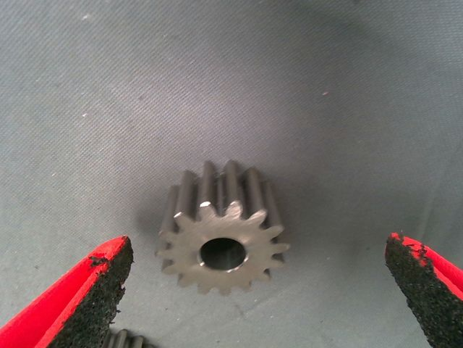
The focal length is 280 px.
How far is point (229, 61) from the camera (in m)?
0.082
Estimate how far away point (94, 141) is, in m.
0.092
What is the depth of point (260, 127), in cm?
9.3
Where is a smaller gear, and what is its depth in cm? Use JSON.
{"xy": [223, 228], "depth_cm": 8.2}
